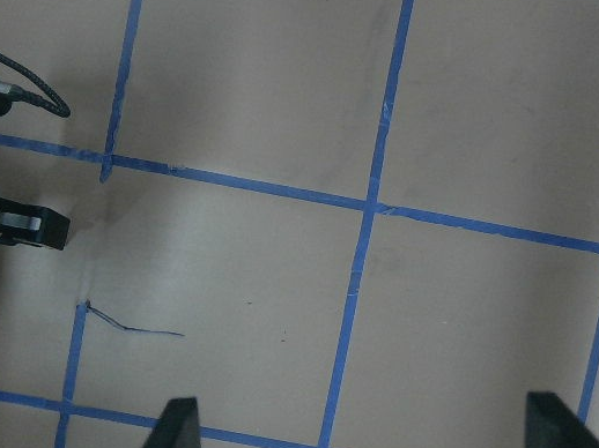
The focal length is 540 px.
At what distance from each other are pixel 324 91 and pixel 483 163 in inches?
6.38

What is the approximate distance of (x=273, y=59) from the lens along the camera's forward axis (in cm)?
49.0

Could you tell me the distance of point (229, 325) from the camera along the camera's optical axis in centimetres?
51.0

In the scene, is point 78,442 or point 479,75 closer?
point 479,75

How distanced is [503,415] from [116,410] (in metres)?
0.368

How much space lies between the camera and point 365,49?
487mm

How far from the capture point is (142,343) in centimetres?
51.3

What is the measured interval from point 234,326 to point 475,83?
1.044 ft

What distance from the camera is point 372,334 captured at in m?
0.507

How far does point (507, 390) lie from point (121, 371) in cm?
36.5

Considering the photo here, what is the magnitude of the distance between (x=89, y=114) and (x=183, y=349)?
0.767ft

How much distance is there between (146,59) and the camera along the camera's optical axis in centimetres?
49.3

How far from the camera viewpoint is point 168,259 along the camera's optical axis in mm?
506

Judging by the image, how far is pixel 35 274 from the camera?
511mm

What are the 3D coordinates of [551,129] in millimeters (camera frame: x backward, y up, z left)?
(-489, 87, -233)

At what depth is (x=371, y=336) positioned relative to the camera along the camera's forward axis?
50.7 cm

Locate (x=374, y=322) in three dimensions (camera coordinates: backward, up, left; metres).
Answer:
(-0.506, -0.093, -0.070)

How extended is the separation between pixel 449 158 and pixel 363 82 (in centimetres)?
10.6

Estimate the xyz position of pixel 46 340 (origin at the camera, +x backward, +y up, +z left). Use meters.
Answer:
(-0.515, -0.109, 0.237)
